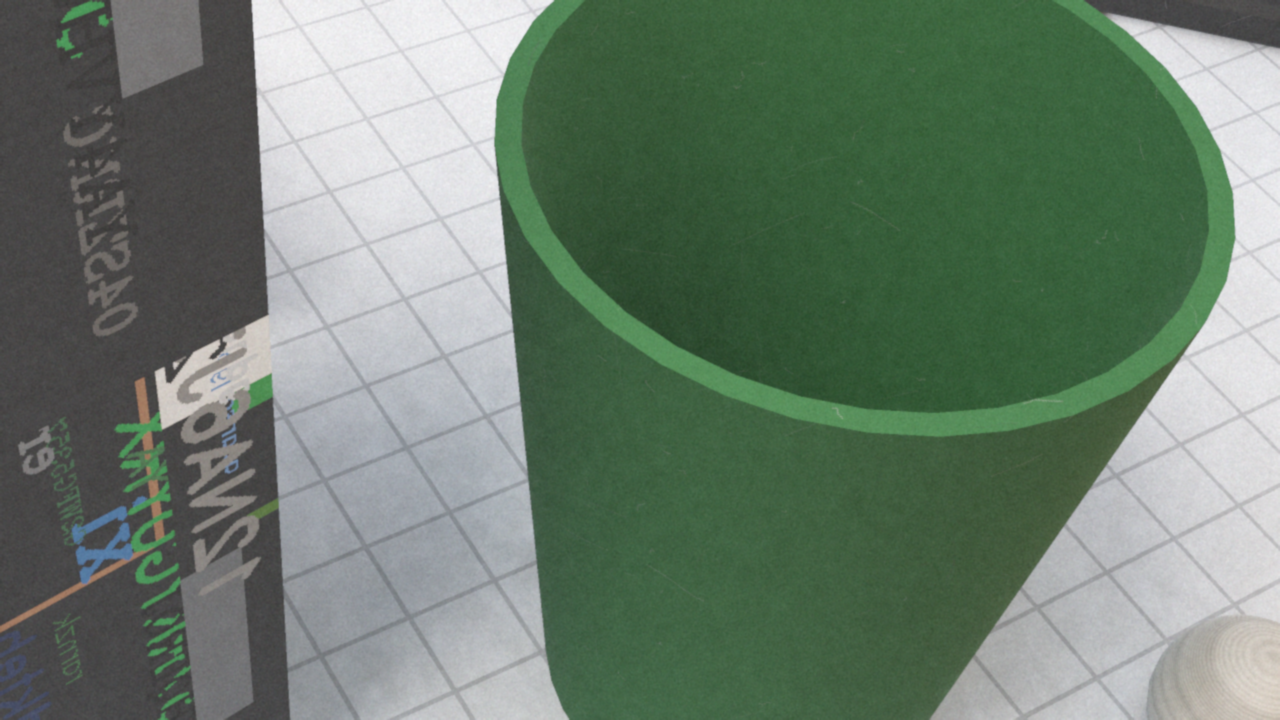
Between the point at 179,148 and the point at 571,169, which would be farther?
the point at 571,169

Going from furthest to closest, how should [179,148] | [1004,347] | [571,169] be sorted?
[1004,347], [571,169], [179,148]

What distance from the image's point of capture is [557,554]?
0.254 meters

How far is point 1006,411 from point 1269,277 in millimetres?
184

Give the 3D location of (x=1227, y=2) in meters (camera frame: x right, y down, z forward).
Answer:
(0.119, -0.072, 0.404)

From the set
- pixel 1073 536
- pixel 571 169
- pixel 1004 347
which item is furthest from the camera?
pixel 1073 536

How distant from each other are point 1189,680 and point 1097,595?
36 millimetres

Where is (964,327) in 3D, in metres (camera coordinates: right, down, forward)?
(0.045, -0.005, 0.278)

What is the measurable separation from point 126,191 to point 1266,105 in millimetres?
281

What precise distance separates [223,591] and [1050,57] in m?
0.120

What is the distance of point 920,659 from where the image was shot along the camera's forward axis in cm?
24.5

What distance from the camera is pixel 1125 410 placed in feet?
0.691

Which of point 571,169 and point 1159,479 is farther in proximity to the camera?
point 1159,479

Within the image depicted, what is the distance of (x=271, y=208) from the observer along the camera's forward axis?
1.152ft

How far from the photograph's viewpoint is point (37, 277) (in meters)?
0.178

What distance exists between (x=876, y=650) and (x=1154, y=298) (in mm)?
53

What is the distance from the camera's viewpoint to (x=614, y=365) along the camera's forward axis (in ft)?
0.678

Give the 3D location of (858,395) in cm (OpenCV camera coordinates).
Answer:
(3.2, 0.5, 29.7)

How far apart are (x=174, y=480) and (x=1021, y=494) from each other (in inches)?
3.55

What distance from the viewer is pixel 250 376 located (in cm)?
20.9

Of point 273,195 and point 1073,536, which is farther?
point 273,195

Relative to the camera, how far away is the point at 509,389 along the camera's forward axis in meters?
0.329

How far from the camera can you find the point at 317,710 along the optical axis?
28.6 cm
